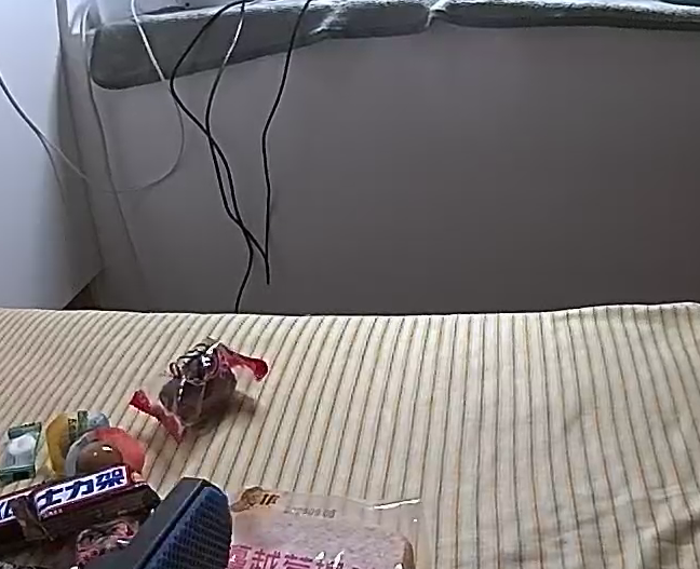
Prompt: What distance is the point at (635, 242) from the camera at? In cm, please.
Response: Its depth is about 70.3 cm.

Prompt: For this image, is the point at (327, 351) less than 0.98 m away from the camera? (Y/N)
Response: Y

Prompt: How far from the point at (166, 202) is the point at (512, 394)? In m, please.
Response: Approximately 0.577 m.

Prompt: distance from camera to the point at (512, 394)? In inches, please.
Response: Looks like 14.6 in.

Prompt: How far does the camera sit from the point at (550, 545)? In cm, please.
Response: 27.1 cm or so.

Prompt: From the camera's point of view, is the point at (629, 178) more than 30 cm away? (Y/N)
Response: Y

